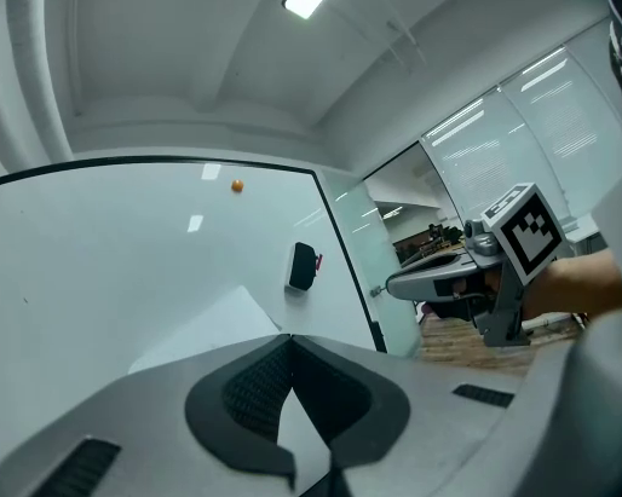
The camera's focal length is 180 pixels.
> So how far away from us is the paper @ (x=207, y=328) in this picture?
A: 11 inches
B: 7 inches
A
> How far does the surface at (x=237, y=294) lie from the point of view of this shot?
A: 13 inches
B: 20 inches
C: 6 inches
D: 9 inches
A
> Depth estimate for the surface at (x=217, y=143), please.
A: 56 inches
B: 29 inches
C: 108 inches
A
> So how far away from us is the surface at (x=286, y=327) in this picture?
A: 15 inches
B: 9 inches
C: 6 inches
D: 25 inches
A
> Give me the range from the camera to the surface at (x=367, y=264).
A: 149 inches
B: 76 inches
B
